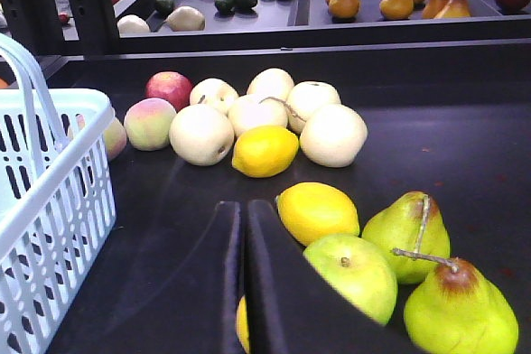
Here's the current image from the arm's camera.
Query: With 10 cm more along my pointing direction, would I still be short of the basket seen at 34,211?
Result: Yes
Query: Current distance from fingertips to the lemon seen at 266,148? Roughly is fine.
Result: 43 cm
Query: Would the gripper have to move left or right to meet the basket seen at 34,211?
Result: Left
